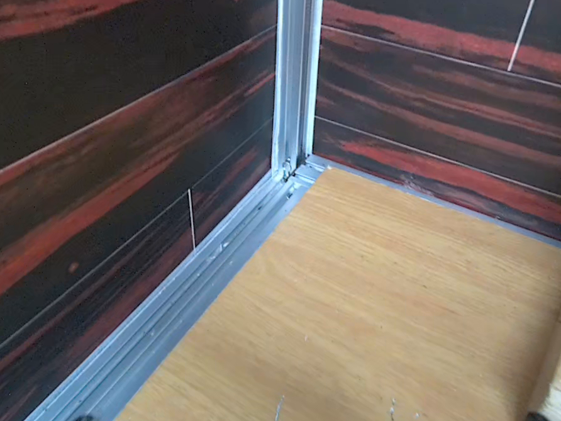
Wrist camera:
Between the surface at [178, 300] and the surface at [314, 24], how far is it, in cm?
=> Roughly 32.1 centimeters.
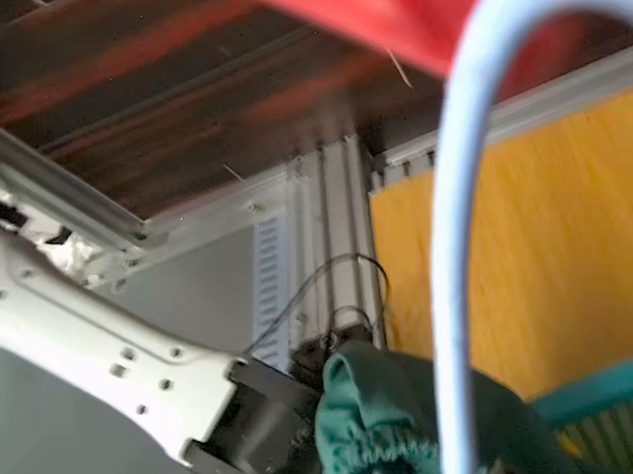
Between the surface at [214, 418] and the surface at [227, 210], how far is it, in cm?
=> Roughly 34.7 centimeters.
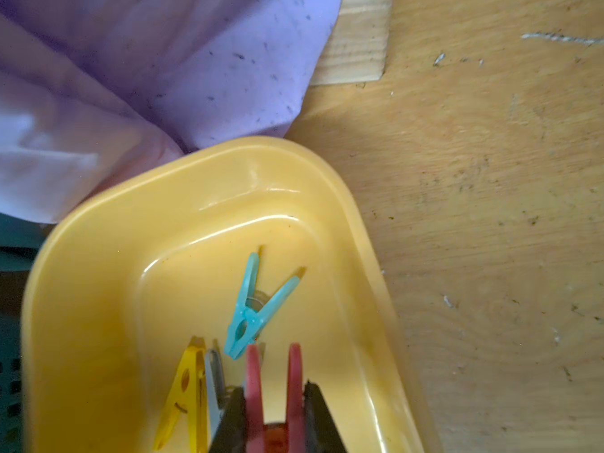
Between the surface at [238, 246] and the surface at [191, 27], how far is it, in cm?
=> Roughly 11.4 centimeters.
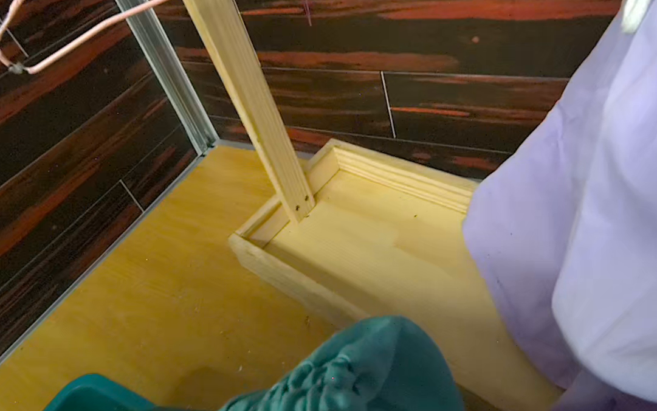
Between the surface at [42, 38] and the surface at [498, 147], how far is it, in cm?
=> Roughly 70.6 centimeters.
